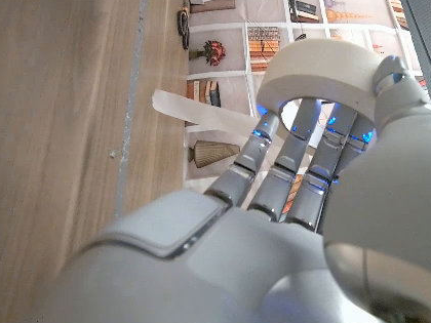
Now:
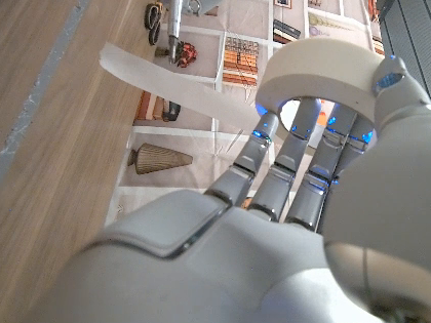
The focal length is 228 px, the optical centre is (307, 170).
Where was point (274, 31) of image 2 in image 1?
[291, 11]
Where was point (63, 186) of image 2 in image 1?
[154, 183]
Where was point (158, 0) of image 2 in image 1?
[184, 5]
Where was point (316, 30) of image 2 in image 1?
[331, 1]
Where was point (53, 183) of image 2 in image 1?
[149, 181]
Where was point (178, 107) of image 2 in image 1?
[218, 101]
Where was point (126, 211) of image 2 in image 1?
hidden
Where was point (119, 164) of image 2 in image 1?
[182, 162]
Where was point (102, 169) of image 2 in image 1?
[173, 167]
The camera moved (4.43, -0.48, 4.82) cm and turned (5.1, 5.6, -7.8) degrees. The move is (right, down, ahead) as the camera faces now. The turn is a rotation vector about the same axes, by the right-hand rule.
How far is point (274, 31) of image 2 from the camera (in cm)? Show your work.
Same point in image 1: (291, 11)
Lens distortion: small, but non-square pixels can throw off triangulation
Depth by eye: about 83.4 cm
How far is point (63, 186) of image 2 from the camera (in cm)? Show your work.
Same point in image 1: (154, 183)
Lens distortion: small
With the camera's turn undone = (154, 183) rotated by (-5.1, -5.6, 7.8) degrees = (117, 181)
Shift in x = 117 - 63 = 54 px
Pixels from centre = 117 - 307 = -190 px
Depth = (focal length * move right - pixels from centre * move ahead) / shift = (228 * 4.43 - (-190) * 4.82) / 54 = (1010.04 - (-915.8)) / 54 = 1925.84 / 54 = 35.7 cm
